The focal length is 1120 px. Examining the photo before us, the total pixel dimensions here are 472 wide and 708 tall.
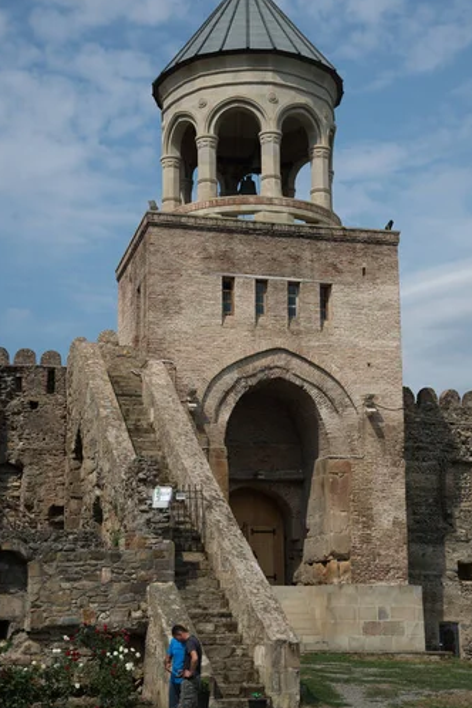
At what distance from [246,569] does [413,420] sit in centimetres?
1295

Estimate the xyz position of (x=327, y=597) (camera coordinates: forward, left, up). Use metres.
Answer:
(22.63, -1.85, -4.91)

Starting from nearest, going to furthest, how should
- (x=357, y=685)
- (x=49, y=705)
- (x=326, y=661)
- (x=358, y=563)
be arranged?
(x=49, y=705)
(x=357, y=685)
(x=326, y=661)
(x=358, y=563)

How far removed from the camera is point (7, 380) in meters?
26.1

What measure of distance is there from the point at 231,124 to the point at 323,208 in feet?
11.0

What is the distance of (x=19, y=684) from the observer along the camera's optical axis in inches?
518

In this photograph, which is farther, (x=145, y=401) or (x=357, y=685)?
(x=145, y=401)

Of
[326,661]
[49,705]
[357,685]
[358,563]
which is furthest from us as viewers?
[358,563]

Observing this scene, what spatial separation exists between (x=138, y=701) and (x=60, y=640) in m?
1.53

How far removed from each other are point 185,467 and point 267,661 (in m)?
4.99

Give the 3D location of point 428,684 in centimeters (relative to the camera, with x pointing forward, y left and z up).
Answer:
(1673, -287, -492)

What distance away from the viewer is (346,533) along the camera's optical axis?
23.2 meters

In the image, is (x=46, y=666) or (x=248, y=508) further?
(x=248, y=508)

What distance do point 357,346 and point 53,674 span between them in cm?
1209

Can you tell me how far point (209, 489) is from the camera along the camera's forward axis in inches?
698

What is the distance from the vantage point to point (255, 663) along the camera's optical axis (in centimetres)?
1442

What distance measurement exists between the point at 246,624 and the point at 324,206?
12.7 m

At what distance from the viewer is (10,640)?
1515 centimetres

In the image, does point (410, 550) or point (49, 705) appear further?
point (410, 550)

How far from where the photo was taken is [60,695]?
13836 mm

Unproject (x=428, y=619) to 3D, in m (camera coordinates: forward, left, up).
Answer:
(26.97, -4.62, -6.36)

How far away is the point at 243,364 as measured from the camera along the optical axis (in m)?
23.4

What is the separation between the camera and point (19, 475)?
84.8 feet
